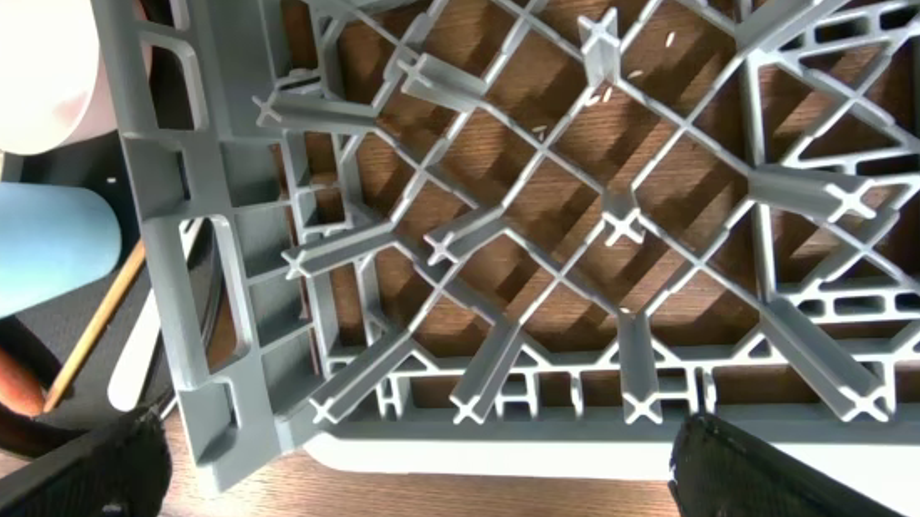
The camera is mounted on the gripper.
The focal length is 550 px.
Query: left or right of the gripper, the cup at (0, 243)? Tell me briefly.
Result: Left.
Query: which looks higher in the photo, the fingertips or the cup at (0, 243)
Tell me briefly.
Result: In the photo, the cup at (0, 243) appears higher than the fingertips.
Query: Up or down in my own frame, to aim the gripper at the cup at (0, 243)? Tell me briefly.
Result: It's down.
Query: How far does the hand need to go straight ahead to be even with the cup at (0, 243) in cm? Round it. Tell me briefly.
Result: I'd say 16 centimetres.
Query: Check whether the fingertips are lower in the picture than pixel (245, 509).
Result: No.
